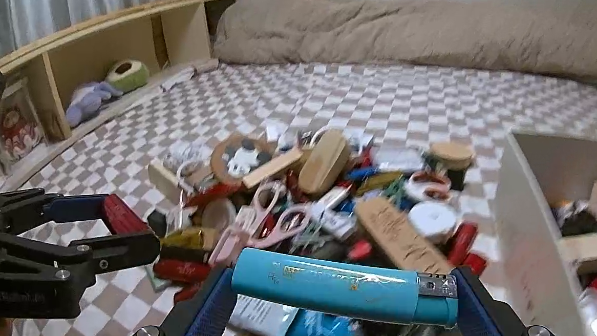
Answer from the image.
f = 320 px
> Width across the light blue lighter at pixel (359, 292), please. Reply in plain English.
The breadth of the light blue lighter at pixel (359, 292) is about 1.7 centimeters.
